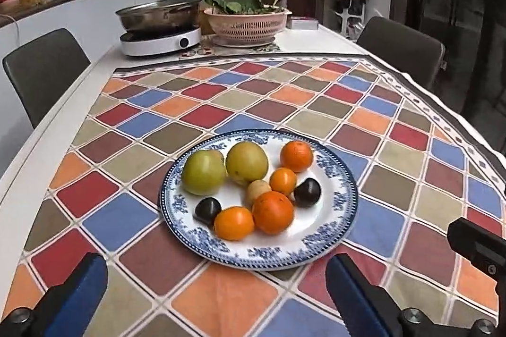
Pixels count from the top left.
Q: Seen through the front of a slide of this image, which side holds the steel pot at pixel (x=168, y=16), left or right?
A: Left.
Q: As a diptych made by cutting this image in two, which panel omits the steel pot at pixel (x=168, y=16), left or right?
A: Right.
